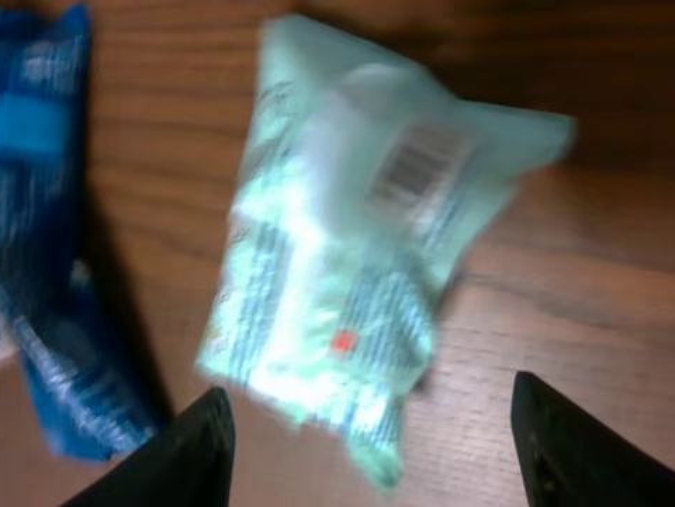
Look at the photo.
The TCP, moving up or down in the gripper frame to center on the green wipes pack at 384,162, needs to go 0.05 m up.
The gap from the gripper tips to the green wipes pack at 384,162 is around 0.06 m.
